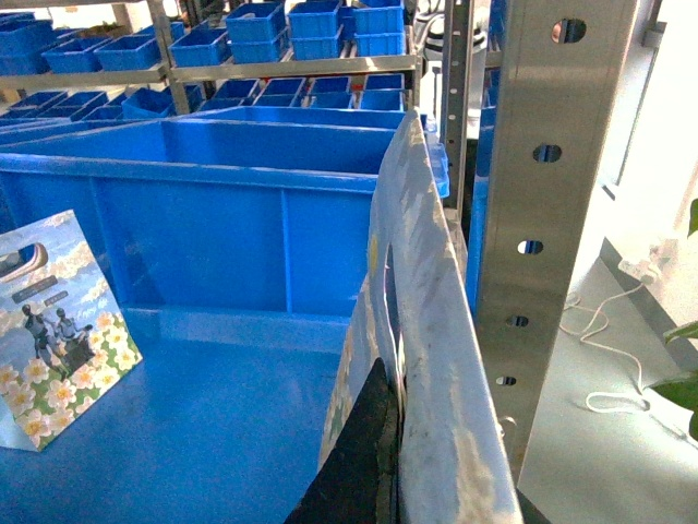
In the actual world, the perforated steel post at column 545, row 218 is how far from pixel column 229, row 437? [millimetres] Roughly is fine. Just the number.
278
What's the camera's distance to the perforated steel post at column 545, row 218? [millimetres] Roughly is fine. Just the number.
211
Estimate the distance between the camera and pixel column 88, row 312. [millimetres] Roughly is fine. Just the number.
373
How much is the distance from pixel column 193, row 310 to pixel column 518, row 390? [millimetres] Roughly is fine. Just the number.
331
